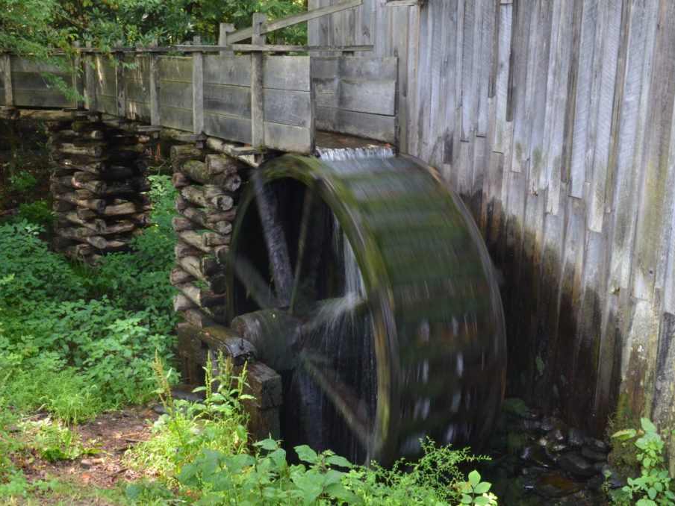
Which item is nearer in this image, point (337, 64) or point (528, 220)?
point (528, 220)

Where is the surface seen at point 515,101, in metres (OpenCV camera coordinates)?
(1.11, -0.95, 4.61)

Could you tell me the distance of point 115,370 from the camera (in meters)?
6.13

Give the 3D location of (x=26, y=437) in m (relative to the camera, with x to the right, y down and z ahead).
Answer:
(-1.98, 1.18, 4.74)

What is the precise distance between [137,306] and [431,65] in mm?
4547

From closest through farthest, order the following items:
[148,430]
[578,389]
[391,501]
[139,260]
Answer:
[391,501] → [578,389] → [148,430] → [139,260]

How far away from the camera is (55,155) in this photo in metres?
9.74

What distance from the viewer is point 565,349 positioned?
4423 millimetres

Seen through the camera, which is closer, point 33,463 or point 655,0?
point 655,0

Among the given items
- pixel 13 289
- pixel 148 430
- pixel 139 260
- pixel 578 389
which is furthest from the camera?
pixel 139 260

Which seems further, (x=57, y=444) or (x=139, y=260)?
(x=139, y=260)

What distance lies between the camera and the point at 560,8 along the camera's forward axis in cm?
422

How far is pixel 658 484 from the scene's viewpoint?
3785 mm

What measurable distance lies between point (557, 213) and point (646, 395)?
1.16 metres

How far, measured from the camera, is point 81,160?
9.40m

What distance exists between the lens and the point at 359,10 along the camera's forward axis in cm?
615

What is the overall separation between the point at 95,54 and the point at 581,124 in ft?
19.4

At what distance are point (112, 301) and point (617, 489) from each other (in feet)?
19.2

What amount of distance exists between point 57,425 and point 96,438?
32 centimetres

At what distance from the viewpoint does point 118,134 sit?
948 cm

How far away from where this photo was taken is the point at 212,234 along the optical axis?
623 cm

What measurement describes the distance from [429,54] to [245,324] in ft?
7.74

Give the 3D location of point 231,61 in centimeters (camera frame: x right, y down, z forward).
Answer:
(-83, -149, 574)
